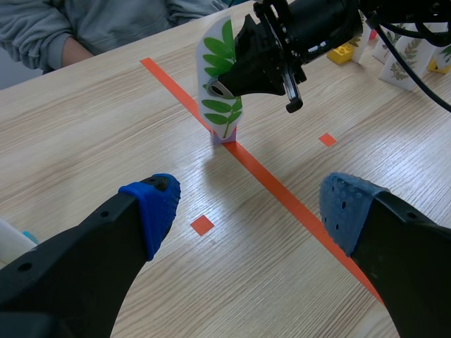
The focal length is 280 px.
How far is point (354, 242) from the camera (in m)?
0.105
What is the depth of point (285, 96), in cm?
45.0
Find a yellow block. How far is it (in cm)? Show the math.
Location: (342, 54)
Edges: (331, 59), (353, 48)
Apparent size = √((353 − 331)² + (59 − 48)²) = 25 px
True size ≈ 4.2 cm
Distance from the camera = focal length × true size ÷ apparent size = 280 × 4.2 ÷ 25 = 47.0 cm
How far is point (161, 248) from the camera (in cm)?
30.2
